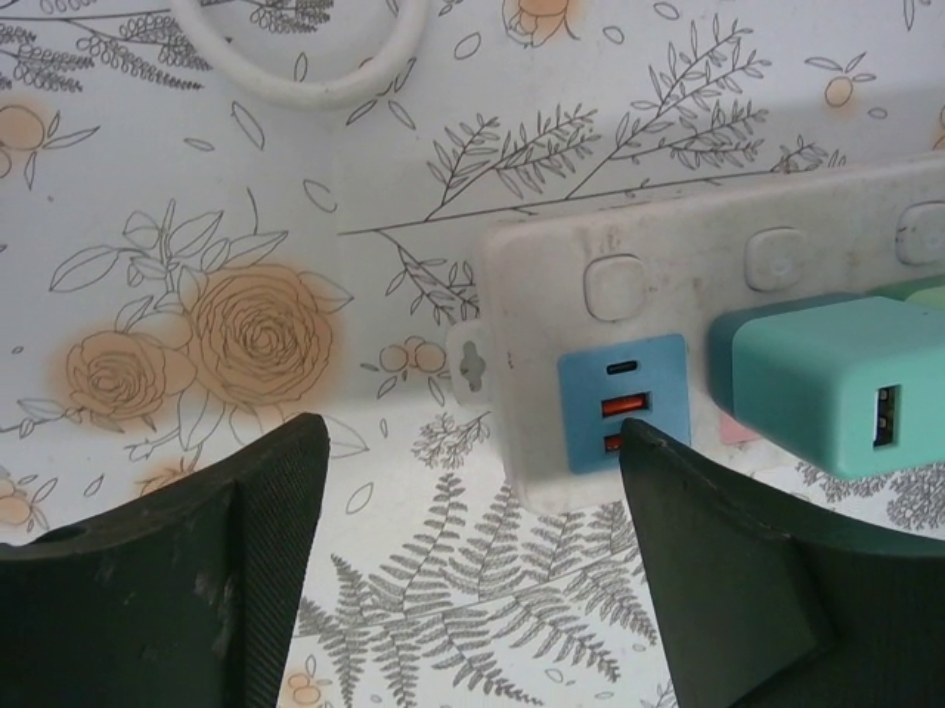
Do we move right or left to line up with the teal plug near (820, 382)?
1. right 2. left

1. right

